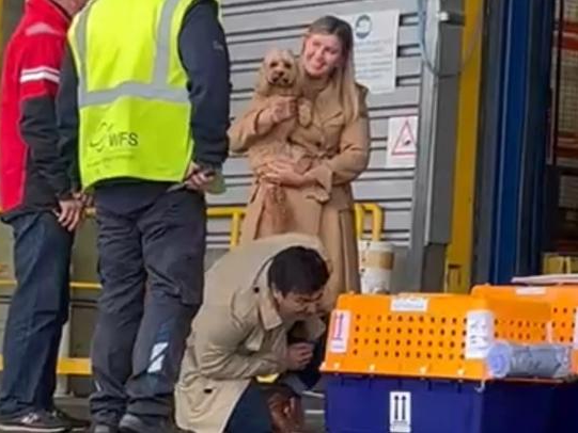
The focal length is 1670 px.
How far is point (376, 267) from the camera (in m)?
9.180
